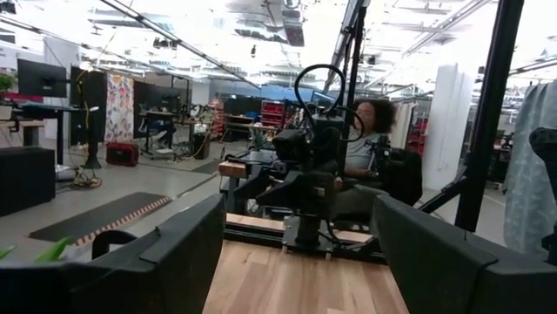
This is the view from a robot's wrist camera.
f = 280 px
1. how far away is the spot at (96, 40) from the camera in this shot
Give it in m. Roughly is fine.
5.07 metres
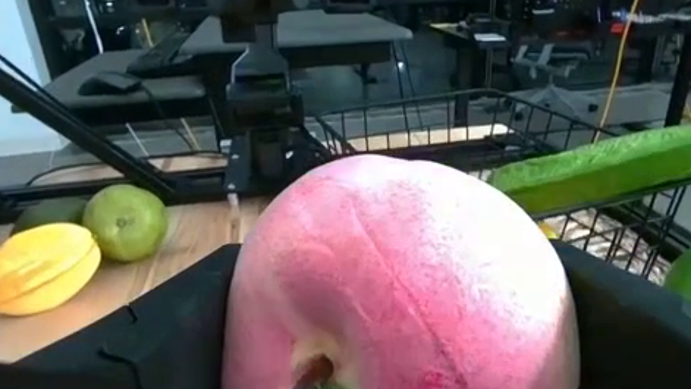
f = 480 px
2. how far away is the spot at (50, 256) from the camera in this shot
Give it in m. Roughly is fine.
0.41 metres
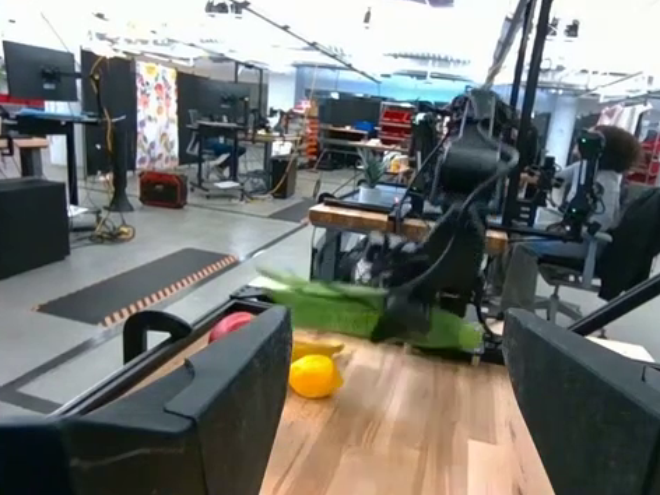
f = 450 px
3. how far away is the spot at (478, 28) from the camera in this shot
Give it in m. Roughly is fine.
4.88 metres
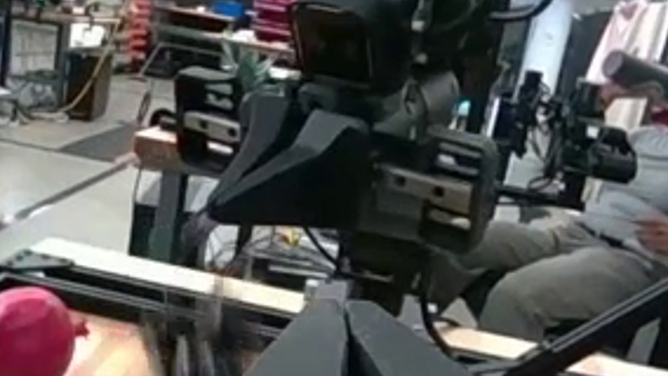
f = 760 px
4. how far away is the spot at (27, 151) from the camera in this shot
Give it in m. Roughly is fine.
4.60 metres
